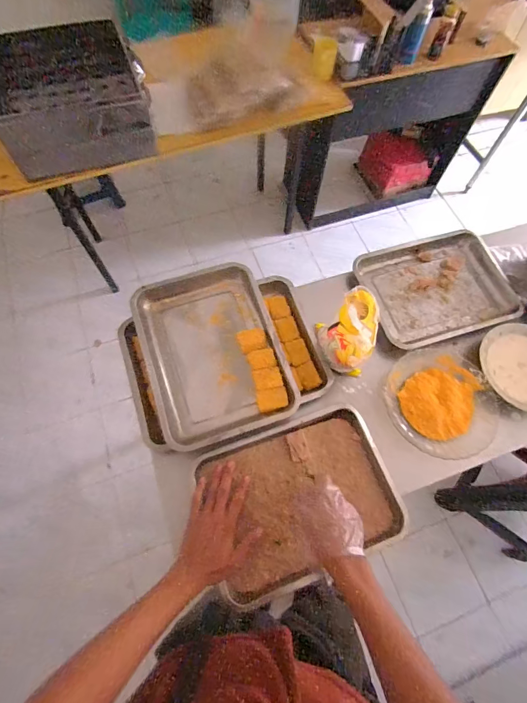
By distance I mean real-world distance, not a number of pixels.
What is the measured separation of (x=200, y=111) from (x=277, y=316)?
80.6 centimetres

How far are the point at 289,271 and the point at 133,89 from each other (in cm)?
104.0

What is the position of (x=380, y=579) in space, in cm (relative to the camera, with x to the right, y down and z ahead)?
(45.9, 89.6, 136.3)

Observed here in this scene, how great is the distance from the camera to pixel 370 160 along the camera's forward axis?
166.4 centimetres

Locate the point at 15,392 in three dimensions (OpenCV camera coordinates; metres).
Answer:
(-1.096, 0.181, 1.533)

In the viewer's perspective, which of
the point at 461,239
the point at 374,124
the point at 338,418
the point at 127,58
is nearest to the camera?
the point at 338,418

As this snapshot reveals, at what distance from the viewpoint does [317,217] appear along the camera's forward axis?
1815mm

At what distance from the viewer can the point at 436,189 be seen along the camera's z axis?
6.430ft

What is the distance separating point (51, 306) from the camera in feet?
5.760

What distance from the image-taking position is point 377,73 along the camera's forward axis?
1248mm

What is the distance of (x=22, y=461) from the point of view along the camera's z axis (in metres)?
1.385

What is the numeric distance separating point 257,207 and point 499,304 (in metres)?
1.371

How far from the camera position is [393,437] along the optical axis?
671mm

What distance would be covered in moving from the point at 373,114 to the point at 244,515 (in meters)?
1.645

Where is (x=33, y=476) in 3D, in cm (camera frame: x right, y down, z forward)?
(-91.8, 49.9, 138.5)

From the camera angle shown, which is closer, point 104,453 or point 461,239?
point 461,239

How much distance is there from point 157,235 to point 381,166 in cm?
117.3

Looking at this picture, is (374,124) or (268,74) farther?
(374,124)

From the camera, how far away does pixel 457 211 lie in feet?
6.341

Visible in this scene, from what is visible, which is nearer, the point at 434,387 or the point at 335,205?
the point at 434,387

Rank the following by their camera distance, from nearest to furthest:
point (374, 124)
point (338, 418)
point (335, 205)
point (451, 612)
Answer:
point (338, 418) → point (451, 612) → point (374, 124) → point (335, 205)

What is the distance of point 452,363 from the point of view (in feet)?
2.318

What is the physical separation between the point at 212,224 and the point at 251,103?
2.660 feet
